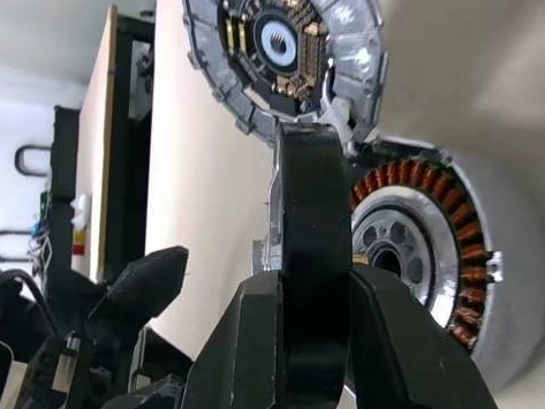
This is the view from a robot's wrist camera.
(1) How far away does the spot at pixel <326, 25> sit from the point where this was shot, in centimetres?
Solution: 15.2 cm.
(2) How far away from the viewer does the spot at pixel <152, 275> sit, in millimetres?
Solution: 229 mm.
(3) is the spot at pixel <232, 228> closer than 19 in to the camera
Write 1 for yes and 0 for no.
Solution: 1
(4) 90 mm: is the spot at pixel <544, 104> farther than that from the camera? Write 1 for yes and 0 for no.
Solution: 1
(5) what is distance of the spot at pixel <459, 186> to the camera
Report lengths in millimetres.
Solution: 140 mm.
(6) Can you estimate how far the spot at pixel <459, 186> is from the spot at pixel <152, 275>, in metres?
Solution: 0.154 m.
